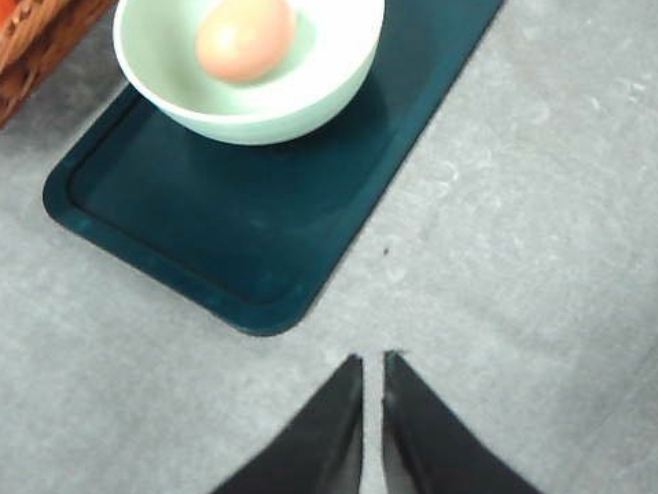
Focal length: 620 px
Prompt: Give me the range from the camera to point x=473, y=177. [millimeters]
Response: 326 mm

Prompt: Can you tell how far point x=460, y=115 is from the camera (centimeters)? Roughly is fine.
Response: 34 cm

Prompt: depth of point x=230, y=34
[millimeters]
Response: 327 mm

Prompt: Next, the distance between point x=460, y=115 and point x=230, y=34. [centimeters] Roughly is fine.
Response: 13 cm

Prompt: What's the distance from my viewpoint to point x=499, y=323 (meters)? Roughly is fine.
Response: 0.29 m

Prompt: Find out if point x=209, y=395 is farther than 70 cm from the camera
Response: nope

